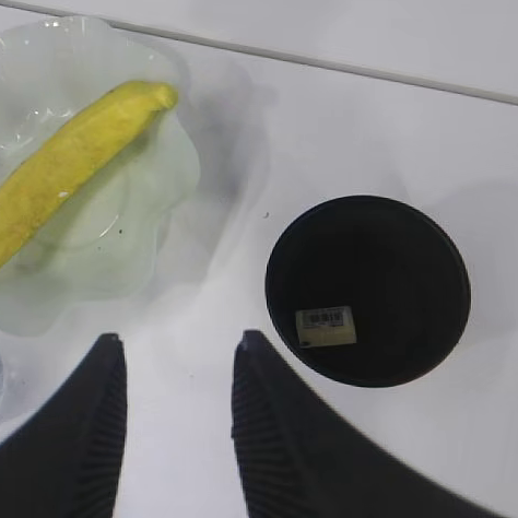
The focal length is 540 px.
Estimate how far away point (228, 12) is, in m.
0.404
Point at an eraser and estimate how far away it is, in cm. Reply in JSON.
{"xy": [328, 326], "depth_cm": 30.8}
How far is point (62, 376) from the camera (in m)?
0.373
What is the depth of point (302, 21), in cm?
38.4
